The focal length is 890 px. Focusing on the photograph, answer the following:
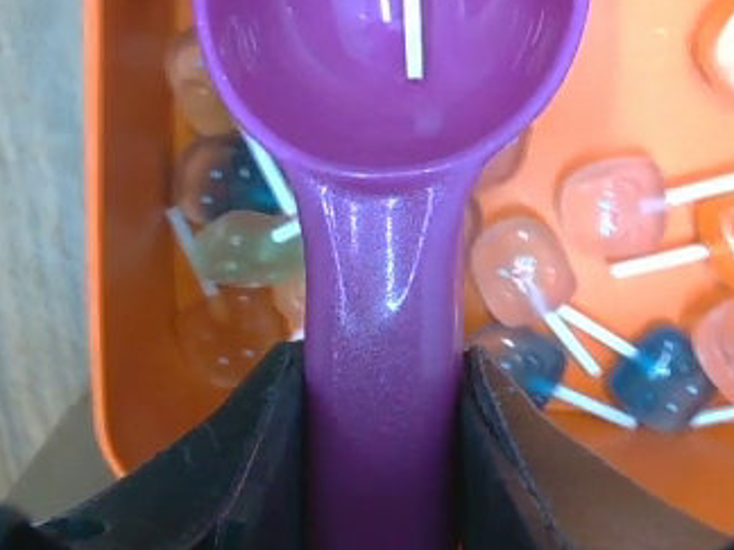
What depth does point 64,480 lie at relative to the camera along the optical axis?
17.1cm

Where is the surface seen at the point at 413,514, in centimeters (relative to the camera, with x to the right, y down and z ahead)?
(0.6, 3.3, 12.4)

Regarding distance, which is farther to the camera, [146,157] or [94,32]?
[146,157]

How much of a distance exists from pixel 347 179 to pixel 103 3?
0.048 metres

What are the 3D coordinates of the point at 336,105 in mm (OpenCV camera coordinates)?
(-5, -26, 134)

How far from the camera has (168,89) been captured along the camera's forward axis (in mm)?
177

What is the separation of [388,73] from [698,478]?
0.108m

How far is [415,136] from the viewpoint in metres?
0.127

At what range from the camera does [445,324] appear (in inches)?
4.84

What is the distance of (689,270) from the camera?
188mm

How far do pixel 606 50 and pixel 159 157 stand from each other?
0.090 meters

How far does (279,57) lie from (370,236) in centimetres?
3.5

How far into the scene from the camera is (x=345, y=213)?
4.72 inches

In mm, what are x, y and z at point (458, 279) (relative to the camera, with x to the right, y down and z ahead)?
(13, 1, 124)

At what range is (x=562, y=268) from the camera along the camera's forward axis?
18.5cm

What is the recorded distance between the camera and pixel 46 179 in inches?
7.51

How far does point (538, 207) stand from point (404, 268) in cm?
7.3

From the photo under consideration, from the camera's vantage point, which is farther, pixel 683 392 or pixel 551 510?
pixel 683 392

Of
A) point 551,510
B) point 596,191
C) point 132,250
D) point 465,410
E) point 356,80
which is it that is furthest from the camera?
point 596,191

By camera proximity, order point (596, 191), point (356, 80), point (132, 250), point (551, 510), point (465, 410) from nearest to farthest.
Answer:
point (551, 510) < point (465, 410) < point (356, 80) < point (132, 250) < point (596, 191)

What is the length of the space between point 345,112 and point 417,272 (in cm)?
2.9

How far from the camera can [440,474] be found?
0.125m
